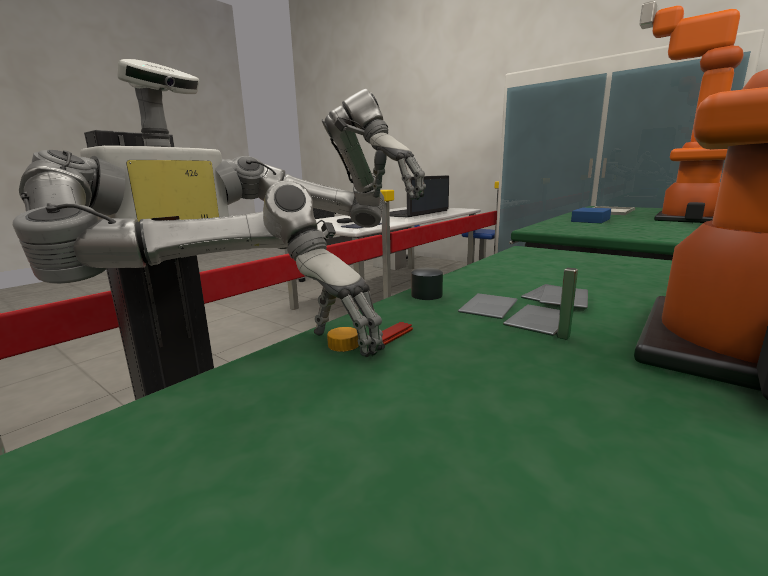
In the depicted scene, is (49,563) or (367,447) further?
(367,447)

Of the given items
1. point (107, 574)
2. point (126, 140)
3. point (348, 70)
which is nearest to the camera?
point (107, 574)

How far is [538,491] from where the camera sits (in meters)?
0.351

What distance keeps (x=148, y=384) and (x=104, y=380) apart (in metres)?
1.401

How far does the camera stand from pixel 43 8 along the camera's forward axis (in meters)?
5.058

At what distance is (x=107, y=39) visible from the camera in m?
5.622

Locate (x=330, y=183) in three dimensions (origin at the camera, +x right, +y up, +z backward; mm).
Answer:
(-850, 1660, -6272)

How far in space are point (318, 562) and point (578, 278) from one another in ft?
3.113

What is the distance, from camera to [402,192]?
5.459 m

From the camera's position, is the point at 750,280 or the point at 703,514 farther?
the point at 750,280

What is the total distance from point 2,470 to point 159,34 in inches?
303.09

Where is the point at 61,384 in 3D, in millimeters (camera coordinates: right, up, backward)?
(-1851, -554, -2267)

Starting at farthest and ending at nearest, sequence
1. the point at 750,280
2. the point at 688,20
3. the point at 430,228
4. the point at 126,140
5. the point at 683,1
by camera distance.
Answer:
the point at 683,1 > the point at 430,228 > the point at 688,20 > the point at 126,140 > the point at 750,280

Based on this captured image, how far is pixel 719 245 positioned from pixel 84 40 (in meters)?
7.481

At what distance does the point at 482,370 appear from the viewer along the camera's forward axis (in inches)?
22.25

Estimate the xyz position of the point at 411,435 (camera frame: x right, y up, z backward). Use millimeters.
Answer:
(30, -160, -429)

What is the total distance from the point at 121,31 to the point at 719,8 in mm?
7144

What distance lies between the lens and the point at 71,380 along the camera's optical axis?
231.0 cm

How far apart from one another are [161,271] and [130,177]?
349 mm

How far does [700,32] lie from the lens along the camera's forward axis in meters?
1.883

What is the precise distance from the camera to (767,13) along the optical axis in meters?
3.007

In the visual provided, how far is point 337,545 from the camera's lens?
0.304 meters

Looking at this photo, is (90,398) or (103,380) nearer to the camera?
(90,398)
